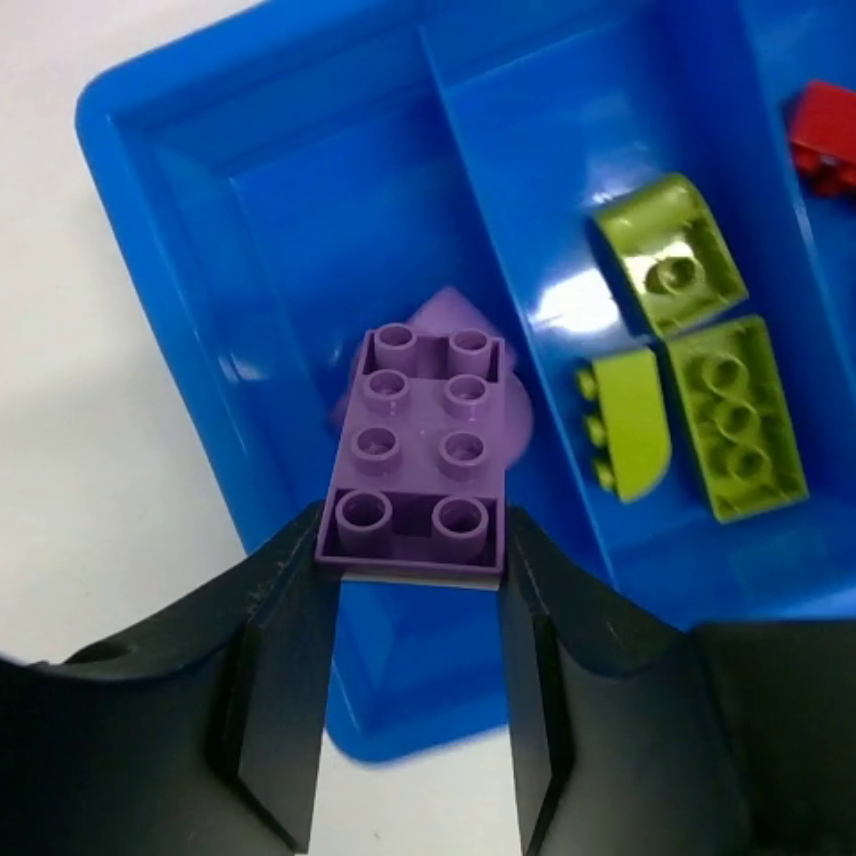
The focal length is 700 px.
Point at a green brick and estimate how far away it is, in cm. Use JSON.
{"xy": [724, 366], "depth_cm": 23.0}
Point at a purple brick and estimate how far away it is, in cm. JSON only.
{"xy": [416, 494], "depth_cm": 12.7}
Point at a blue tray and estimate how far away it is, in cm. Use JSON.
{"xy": [309, 164], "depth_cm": 24.8}
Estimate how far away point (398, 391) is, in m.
0.146
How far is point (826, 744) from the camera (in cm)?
3.0
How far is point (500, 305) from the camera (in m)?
0.248
